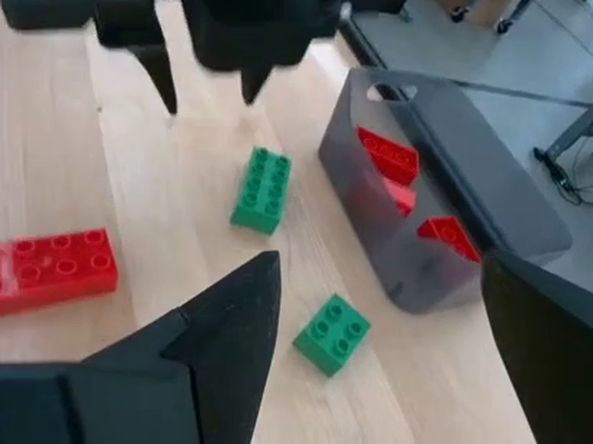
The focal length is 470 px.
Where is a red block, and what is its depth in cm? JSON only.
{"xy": [29, 273], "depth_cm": 22.6}
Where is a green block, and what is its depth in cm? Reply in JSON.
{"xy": [327, 341], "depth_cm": 27.4}
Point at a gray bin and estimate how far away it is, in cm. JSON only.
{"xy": [473, 186], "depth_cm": 42.6}
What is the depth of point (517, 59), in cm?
347.8
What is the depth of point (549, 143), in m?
2.772
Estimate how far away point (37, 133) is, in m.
0.300
